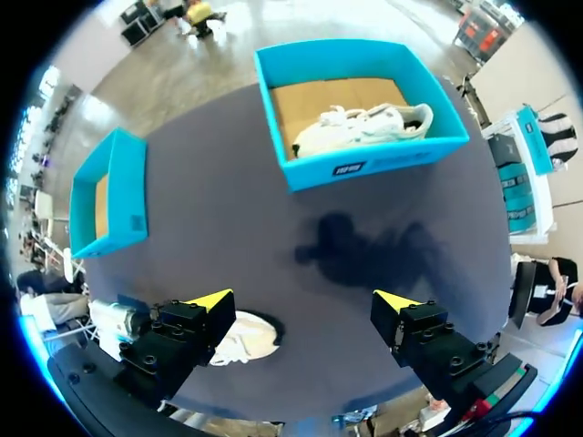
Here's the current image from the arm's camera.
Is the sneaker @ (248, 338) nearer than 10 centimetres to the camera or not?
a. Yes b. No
b
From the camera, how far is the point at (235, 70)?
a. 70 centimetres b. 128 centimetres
b
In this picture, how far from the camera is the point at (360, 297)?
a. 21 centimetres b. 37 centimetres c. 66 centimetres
b
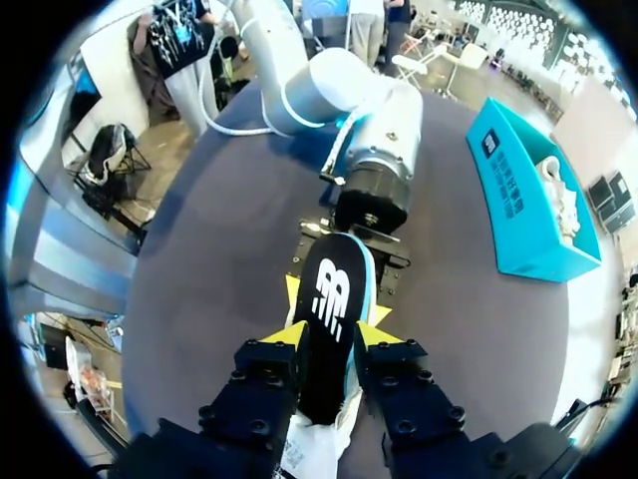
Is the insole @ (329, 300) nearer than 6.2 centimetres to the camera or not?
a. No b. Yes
a
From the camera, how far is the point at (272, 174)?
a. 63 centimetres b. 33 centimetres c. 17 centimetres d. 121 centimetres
b
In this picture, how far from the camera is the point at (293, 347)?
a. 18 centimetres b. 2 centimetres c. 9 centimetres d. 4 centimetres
c
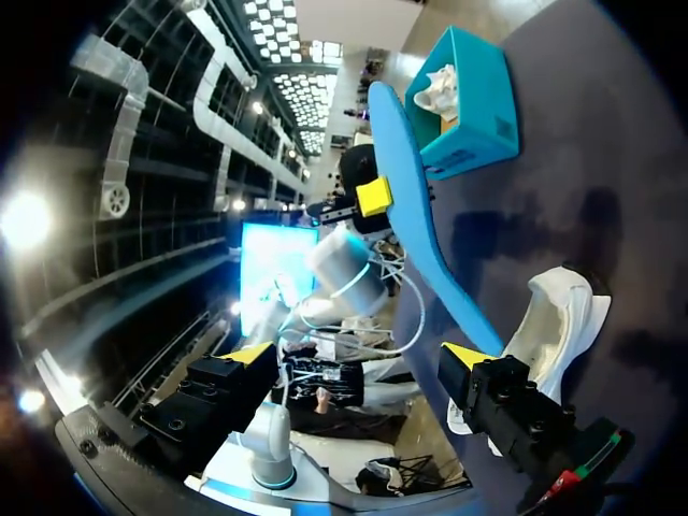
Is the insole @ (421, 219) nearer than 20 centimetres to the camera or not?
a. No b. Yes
b
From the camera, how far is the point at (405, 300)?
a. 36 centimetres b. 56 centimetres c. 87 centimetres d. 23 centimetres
c
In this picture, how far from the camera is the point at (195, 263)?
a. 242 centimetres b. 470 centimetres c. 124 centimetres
b
